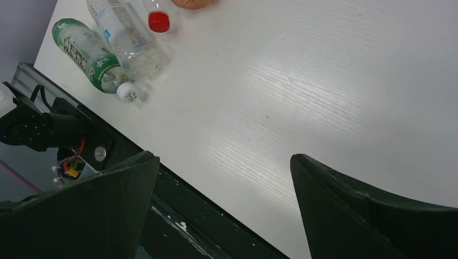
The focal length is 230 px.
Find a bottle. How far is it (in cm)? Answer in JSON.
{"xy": [75, 39], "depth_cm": 39.9}
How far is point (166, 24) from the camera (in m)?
0.361
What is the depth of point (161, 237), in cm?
36.8
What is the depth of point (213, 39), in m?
0.357
